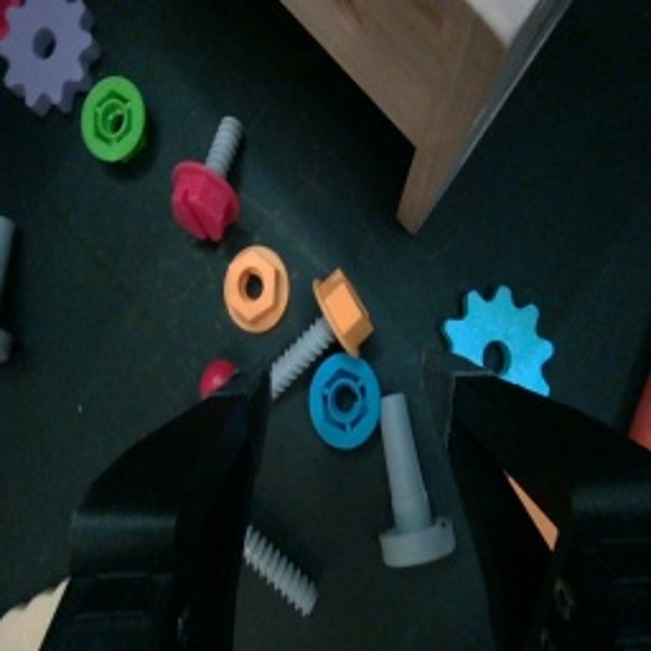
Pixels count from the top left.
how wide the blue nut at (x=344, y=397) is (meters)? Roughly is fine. 0.03 m.
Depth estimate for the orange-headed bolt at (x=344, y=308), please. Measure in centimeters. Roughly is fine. 15 cm.
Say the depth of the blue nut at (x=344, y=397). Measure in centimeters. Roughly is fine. 17 cm.
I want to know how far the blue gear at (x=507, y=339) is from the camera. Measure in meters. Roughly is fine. 0.17 m.
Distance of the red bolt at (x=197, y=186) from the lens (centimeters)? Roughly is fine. 15 cm.
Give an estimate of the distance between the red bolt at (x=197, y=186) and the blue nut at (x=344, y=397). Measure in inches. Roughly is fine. 3 in.
